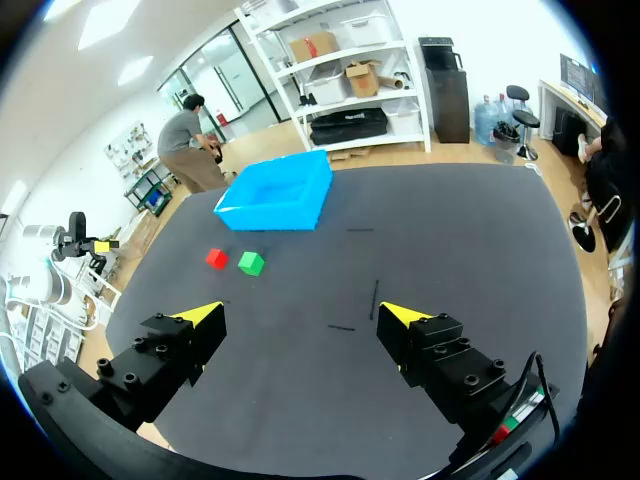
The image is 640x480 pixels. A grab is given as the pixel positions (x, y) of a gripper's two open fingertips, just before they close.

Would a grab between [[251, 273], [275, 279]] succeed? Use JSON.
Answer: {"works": false, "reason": "finger_hits_object"}

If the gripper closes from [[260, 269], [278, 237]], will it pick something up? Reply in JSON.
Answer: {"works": false, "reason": "finger_hits_object"}

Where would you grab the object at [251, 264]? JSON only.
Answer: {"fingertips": [[246, 285], [261, 249]]}

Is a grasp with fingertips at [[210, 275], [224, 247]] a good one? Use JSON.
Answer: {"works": true}

